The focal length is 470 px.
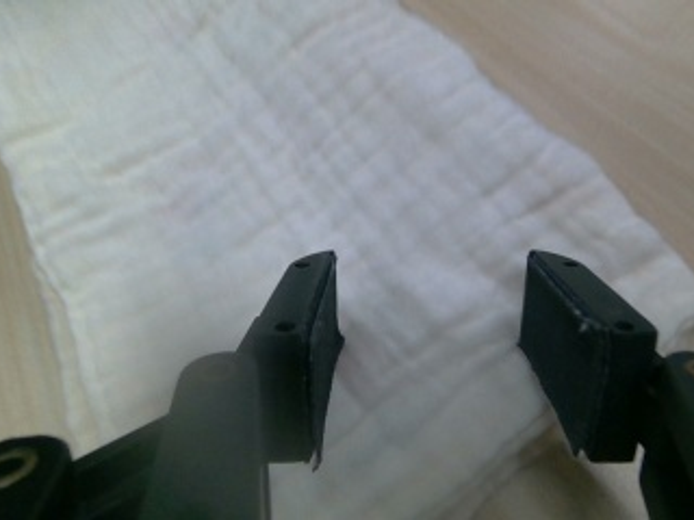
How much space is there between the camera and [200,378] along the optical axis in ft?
0.218

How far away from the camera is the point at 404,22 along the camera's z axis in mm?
166

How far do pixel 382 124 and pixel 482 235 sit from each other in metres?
0.050

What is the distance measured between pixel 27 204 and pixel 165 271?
0.205 feet

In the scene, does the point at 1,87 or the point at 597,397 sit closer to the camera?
the point at 597,397

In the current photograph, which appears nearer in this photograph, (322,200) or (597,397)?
(597,397)

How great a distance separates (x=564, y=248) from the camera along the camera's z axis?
0.384 feet

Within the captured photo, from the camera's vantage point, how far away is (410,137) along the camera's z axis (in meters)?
0.143

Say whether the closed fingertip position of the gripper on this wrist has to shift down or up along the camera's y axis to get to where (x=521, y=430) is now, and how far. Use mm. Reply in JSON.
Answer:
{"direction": "down", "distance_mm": 32}

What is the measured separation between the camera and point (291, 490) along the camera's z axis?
10.8 cm

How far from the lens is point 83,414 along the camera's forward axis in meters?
0.128

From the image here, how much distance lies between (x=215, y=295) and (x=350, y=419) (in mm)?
52

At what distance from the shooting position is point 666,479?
58 millimetres

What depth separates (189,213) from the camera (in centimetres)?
14.9

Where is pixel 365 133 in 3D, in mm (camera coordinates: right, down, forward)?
(6, -40, 148)

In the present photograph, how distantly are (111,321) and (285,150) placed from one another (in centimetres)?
7.1

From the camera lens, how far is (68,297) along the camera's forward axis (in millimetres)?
145

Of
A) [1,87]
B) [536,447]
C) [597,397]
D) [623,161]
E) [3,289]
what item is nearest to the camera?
[597,397]

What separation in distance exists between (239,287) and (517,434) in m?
0.081

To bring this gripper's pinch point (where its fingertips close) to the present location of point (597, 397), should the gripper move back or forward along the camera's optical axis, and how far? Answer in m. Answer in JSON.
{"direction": "back", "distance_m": 0.046}

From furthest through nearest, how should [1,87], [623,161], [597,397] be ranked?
[1,87] → [623,161] → [597,397]

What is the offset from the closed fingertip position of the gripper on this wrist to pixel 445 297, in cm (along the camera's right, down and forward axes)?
(0.6, 0.3, 0.8)

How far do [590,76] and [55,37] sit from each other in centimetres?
20.9

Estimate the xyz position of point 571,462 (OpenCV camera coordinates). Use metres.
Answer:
(0.048, 0.044, 0.097)

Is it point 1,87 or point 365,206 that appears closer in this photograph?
point 365,206

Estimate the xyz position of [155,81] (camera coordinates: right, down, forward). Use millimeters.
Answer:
(-70, -66, 180)

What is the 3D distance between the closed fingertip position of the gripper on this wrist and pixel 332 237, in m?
0.035
